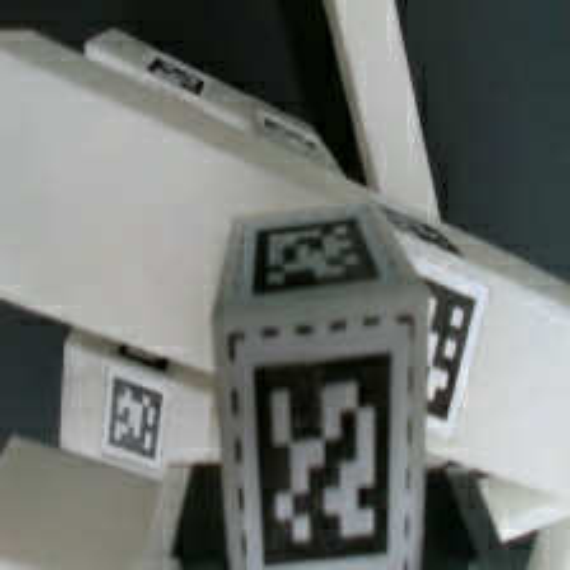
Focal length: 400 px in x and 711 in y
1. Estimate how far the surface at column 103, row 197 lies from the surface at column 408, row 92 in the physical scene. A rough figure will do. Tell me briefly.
I get 112 mm.
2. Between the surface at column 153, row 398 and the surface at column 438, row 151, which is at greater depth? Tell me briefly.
The surface at column 438, row 151, I'd say.
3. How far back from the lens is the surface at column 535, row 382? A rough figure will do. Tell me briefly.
Looks like 110 mm.
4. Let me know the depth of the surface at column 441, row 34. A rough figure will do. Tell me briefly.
Somewhere near 183 mm.
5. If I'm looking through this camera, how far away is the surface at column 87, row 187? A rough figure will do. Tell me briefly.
Somewhere near 95 mm.
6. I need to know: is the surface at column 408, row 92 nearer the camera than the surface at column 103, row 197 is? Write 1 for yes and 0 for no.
0
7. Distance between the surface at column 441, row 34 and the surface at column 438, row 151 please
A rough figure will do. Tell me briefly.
Approximately 30 mm.
